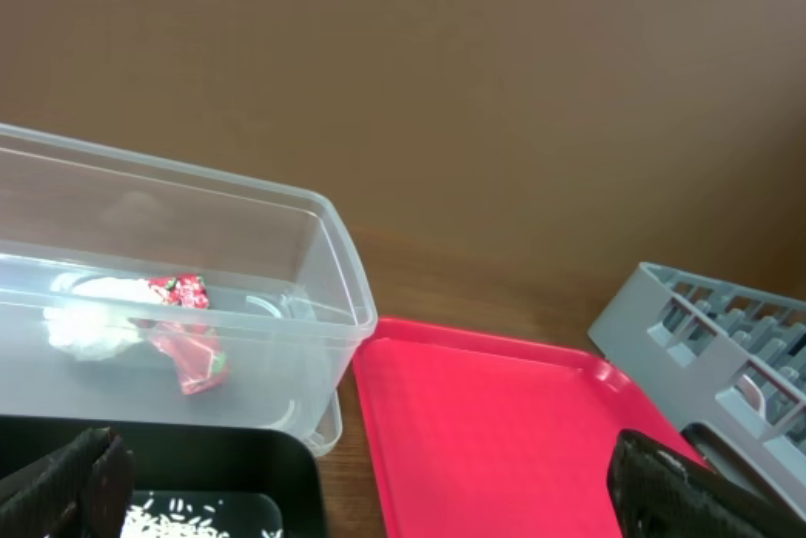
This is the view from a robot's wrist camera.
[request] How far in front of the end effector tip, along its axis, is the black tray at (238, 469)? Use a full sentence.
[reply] The forward offset of the black tray at (238, 469) from the gripper's fingertips along the gripper's pointing direction is 4.9 in.
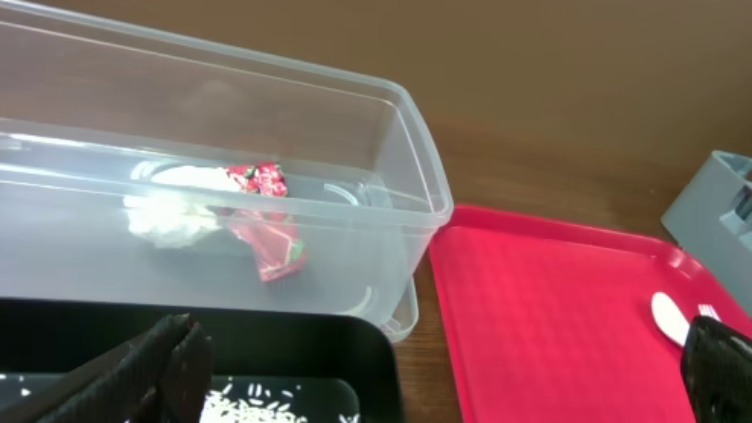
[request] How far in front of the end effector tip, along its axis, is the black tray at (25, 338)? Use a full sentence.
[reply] The forward offset of the black tray at (25, 338) from the gripper's fingertips along the gripper's pointing direction is 3.6 in.
